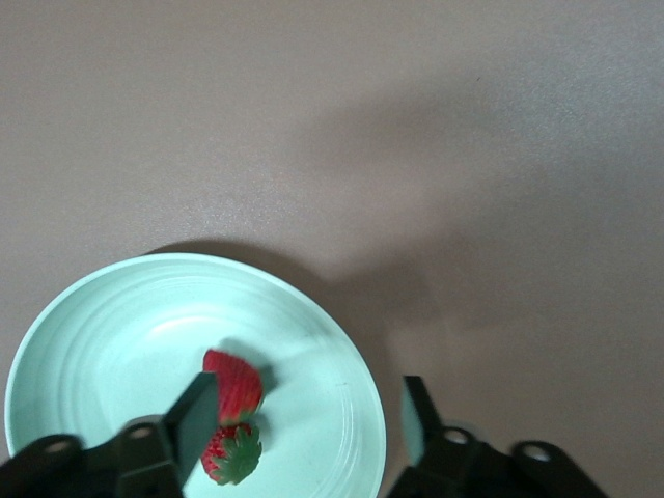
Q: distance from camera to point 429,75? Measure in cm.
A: Around 19.6 cm.
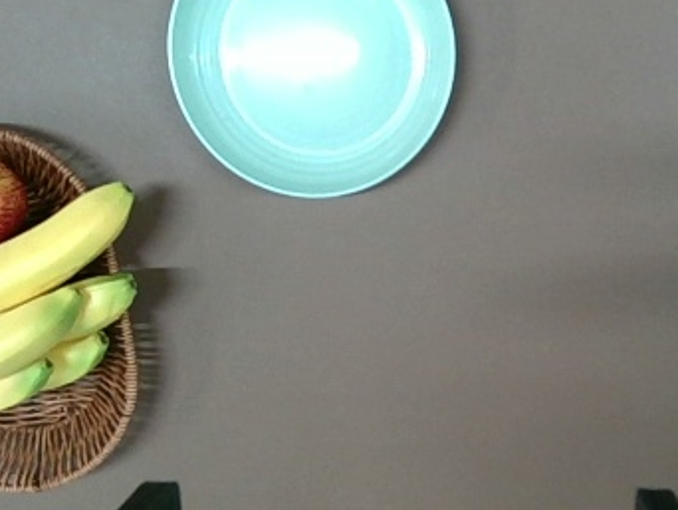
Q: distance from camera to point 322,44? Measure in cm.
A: Around 55.0 cm.
